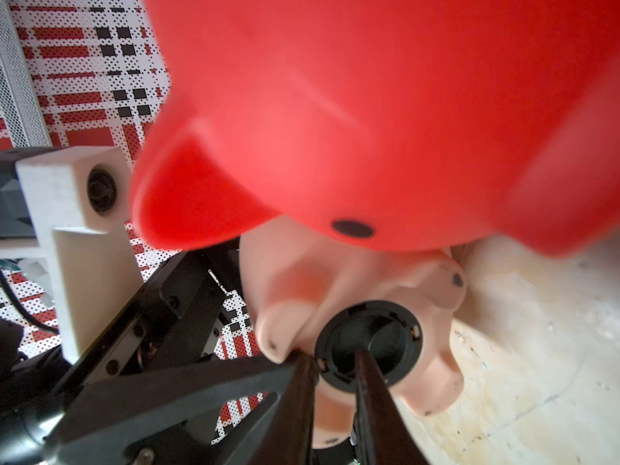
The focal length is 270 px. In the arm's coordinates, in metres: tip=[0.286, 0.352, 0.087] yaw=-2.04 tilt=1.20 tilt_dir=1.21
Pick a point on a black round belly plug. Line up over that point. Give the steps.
Black round belly plug: at (378, 342)
Spot straight below the gripper: (417, 340)
Gap right in the picture ≈ -0.007 m
Gap up in the picture ≈ -0.002 m
Picture right, in the arm's axes = (cos(yaw), sin(yaw)) = (cos(-2.04), sin(-2.04)) = (-0.452, -0.892)
Picture up, in the arm's axes = (-sin(yaw), cos(yaw)) = (0.892, -0.452)
Move = gap right × picture right + gap up × picture up = -0.007 × (-0.452, -0.892) + (-0.002) × (0.892, -0.452) = (0.001, 0.007) m
New position = tip + move = (0.286, 0.352) + (0.001, 0.007) = (0.287, 0.359) m
Length of the move = √(0.001² + 0.007²) = 0.007 m
Already lined up (within 0.02 m)? 0.007 < 0.02, so yes
